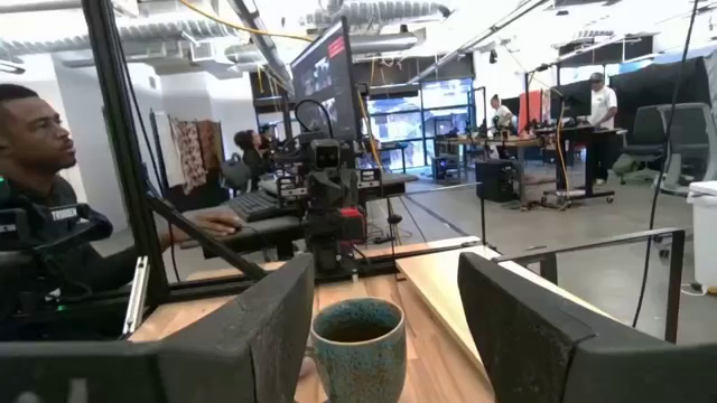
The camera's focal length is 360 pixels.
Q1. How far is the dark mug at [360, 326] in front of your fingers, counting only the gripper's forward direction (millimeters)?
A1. 255

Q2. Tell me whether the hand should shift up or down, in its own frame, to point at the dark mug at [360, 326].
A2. down

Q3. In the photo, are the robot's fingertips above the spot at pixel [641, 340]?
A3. yes

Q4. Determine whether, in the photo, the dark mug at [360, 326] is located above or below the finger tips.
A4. below

